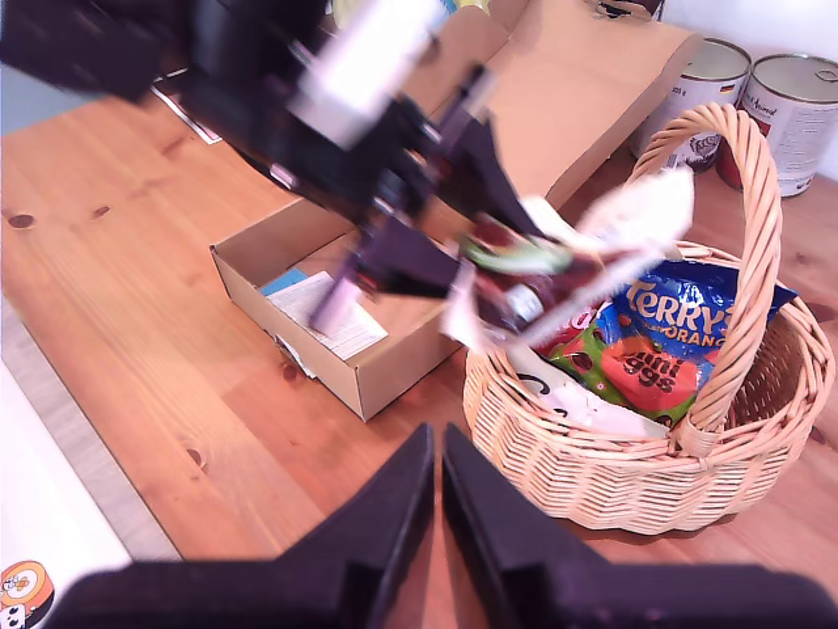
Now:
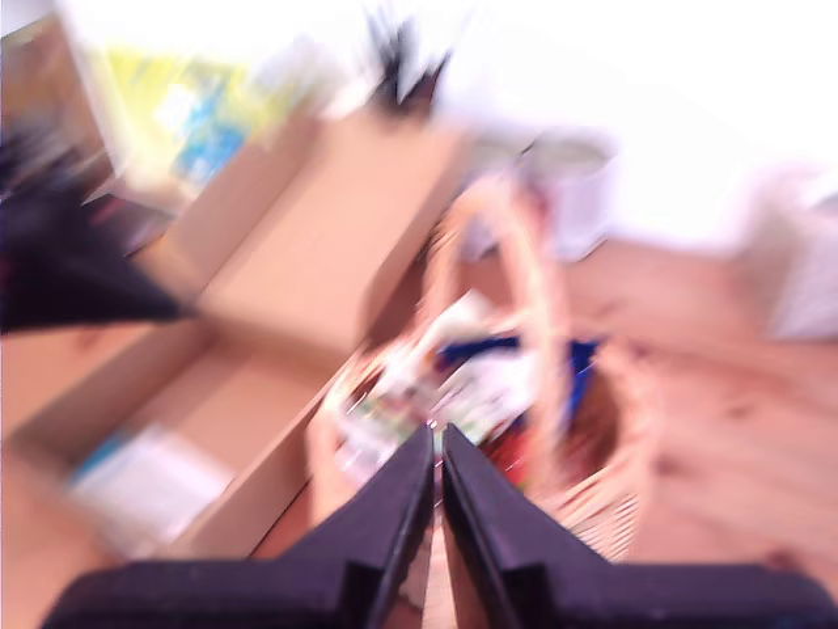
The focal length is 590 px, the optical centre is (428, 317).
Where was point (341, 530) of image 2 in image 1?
on the gripper
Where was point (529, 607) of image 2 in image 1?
on the gripper
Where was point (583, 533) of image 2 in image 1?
[727, 472]
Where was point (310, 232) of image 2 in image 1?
[507, 108]
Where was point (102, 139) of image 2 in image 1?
out of view
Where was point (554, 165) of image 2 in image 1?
[793, 81]
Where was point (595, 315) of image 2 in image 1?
[787, 258]
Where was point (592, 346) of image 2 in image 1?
[789, 294]
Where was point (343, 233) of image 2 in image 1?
[540, 116]
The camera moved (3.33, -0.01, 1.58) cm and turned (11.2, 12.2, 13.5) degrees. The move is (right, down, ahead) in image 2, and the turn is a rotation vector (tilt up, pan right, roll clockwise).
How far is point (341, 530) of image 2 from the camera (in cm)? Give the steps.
In image 1: it moves with the camera, so can't triangulate
Estimated depth ≈ 8.6 cm
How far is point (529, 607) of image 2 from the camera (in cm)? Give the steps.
In image 1: it moves with the camera, so can't triangulate
Estimated depth ≈ 6.2 cm
